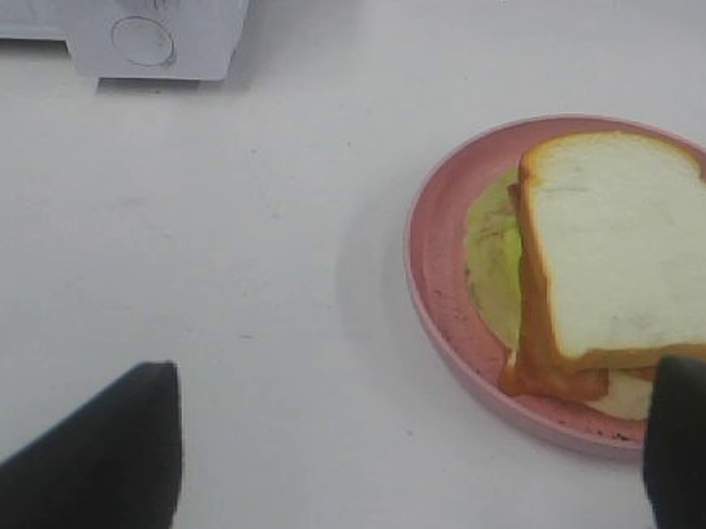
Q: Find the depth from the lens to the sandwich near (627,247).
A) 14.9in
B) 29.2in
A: A) 14.9in
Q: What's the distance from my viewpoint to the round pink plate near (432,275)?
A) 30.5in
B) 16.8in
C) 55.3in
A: B) 16.8in
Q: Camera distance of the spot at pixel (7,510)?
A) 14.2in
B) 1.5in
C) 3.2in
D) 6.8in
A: C) 3.2in
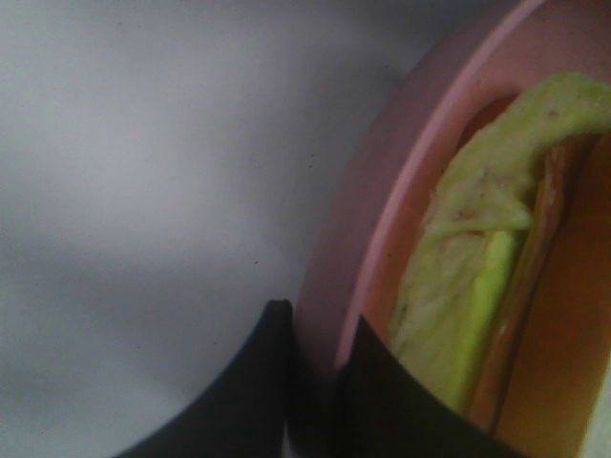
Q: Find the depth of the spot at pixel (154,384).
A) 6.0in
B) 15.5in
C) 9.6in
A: C) 9.6in
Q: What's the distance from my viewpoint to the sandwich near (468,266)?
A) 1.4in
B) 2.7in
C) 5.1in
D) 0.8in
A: C) 5.1in
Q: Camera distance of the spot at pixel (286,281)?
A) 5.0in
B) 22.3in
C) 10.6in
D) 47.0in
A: C) 10.6in
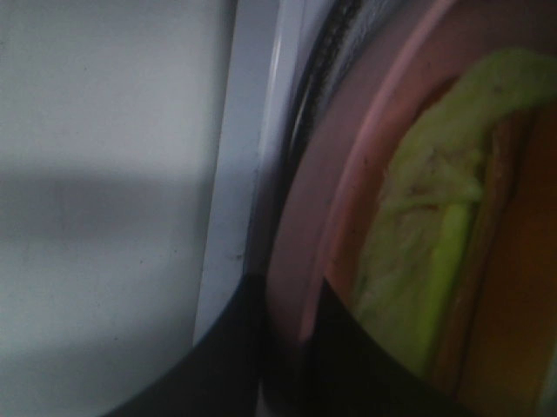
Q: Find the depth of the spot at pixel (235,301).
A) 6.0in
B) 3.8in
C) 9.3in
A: B) 3.8in
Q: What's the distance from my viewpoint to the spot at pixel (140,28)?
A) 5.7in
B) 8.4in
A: A) 5.7in
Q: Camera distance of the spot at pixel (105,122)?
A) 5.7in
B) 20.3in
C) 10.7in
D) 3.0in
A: A) 5.7in
